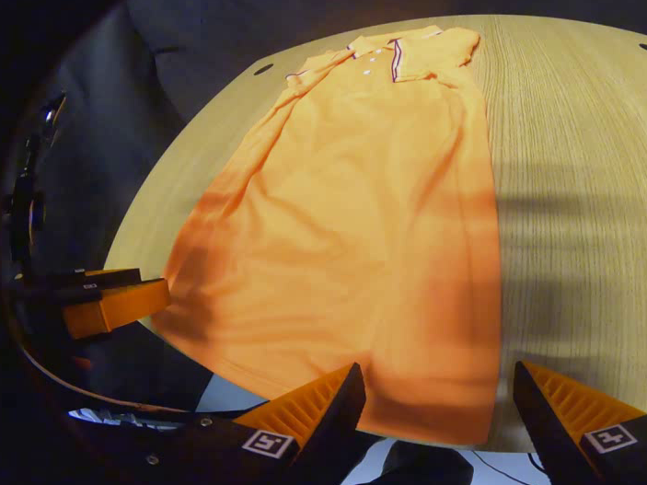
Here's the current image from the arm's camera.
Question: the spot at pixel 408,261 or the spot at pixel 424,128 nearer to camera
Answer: spot at pixel 408,261

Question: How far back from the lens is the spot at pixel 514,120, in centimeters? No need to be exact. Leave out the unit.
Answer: 18

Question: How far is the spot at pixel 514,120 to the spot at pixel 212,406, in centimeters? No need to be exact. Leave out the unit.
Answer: 156

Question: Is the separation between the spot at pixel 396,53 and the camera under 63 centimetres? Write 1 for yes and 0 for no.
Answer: 1

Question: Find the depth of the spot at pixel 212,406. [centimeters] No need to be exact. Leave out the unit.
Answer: 115

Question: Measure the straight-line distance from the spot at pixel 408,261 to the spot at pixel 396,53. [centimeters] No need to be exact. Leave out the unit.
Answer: 34

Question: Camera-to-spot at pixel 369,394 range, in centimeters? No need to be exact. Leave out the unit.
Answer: 13

